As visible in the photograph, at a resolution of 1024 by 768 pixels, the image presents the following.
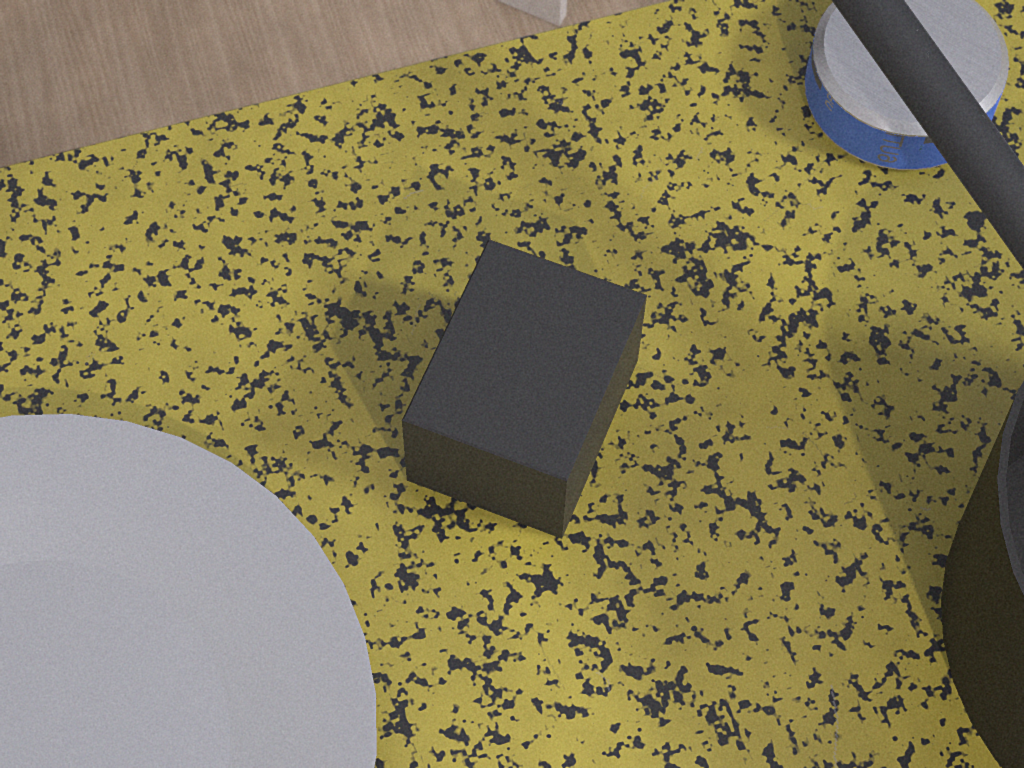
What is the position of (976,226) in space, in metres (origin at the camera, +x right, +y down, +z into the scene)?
(0.201, -0.068, 0.894)

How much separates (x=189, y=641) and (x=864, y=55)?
38.0 cm

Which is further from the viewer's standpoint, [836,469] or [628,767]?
[836,469]

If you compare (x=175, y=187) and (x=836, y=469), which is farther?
(x=175, y=187)

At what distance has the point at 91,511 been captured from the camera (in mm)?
817

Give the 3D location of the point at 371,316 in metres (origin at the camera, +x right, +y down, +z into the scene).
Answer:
(-0.059, -0.028, 0.870)

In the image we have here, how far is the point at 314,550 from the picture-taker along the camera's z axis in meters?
0.799

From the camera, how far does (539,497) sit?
797 millimetres

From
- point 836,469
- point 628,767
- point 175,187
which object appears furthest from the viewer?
point 175,187

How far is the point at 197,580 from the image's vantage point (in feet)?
2.645

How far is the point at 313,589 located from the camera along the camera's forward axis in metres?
0.794

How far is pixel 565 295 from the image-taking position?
2.657ft

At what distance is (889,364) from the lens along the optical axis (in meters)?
0.862

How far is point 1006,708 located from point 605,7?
1.255 metres

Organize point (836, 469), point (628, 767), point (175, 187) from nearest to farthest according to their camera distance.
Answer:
point (628, 767) < point (836, 469) < point (175, 187)

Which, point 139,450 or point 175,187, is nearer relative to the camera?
point 139,450

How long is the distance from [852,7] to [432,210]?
211 millimetres

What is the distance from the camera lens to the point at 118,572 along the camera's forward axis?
0.812 meters

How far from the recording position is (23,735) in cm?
78.1

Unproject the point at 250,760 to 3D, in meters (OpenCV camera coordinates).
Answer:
(-0.098, 0.142, 0.775)

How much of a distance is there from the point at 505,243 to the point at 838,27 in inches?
6.84

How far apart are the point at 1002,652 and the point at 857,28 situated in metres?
0.239

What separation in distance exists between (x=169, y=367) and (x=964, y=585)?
33.4 cm
